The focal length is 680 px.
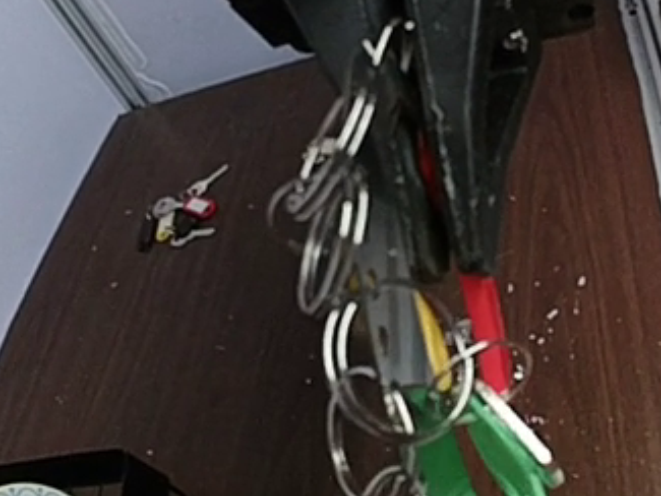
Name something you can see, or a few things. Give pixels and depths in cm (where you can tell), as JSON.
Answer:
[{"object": "counter", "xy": [188, 385], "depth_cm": 56.7}, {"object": "keyring", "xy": [485, 322]}]

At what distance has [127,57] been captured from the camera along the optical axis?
966 mm

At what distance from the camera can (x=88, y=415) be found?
59.9 centimetres

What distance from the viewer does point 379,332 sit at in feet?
0.314

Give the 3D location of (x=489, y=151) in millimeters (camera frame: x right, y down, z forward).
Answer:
(36, -22, 150)

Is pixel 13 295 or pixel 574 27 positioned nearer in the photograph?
pixel 574 27

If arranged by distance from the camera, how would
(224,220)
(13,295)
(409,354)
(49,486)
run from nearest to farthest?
(409,354), (49,486), (224,220), (13,295)

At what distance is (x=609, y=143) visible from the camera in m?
0.532

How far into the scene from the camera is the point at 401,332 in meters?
0.099

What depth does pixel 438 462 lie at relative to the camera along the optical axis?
9.9 cm

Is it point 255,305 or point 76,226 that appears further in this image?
point 76,226

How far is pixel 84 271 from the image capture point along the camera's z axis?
75.0cm

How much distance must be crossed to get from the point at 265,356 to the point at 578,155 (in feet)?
1.010

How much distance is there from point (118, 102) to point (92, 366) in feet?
1.633

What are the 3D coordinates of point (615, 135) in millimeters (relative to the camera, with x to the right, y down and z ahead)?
(239, -94, 535)

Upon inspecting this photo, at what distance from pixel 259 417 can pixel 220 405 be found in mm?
42

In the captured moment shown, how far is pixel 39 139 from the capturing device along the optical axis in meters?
0.848

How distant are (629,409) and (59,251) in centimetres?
66.9
